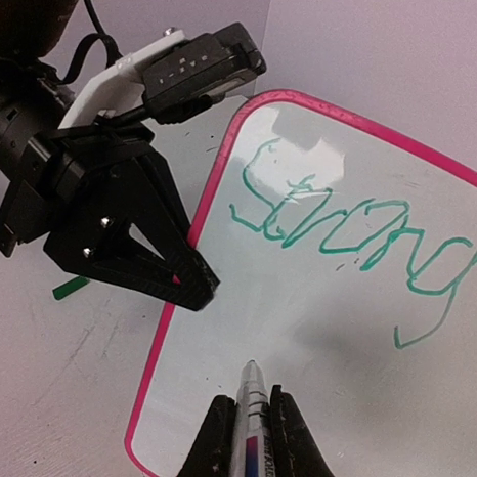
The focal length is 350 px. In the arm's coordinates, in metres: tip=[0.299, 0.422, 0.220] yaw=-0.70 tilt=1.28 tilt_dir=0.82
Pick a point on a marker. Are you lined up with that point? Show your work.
Marker: at (252, 461)
Going straight down, the gripper lands at: (258, 409)
Offset right in the image ≈ -0.006 m
Offset up in the image ≈ -0.021 m
Image right, in the arm's axes = (cos(yaw), sin(yaw)) = (cos(-0.70), sin(-0.70)) = (0.765, -0.644)
Image up, in the arm's axes = (-sin(yaw), cos(yaw)) = (0.644, 0.765)
Move = offset right · image right + offset up · image up = -0.006 · (0.765, -0.644) + (-0.021) · (0.644, 0.765) = (-0.018, -0.012) m
New position = tip + move = (0.299, 0.422) + (-0.018, -0.012) = (0.281, 0.410) m
Distance to move = √((-0.018)² + (-0.012)²) = 0.022 m
Lined up (within 0.02 m)? 0.022 ≥ 0.02, so no
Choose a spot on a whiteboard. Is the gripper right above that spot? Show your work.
Whiteboard: at (408, 298)
Going straight down, the gripper lands at: (258, 409)
Offset right in the image ≈ 0.073 m
Offset up in the image ≈ 0.053 m
Image right, in the arm's axes = (cos(yaw), sin(yaw)) = (cos(-0.70), sin(-0.70)) = (0.765, -0.644)
Image up, in the arm's axes = (-sin(yaw), cos(yaw)) = (0.644, 0.765)
Move = offset right · image right + offset up · image up = 0.073 · (0.765, -0.644) + 0.053 · (0.644, 0.765) = (0.090, -0.006) m
New position = tip + move = (0.299, 0.422) + (0.090, -0.006) = (0.389, 0.416) m
Distance to move = √(0.090² + (-0.006)²) = 0.090 m
Lined up (within 0.02 m)? 0.090 ≥ 0.02, so no
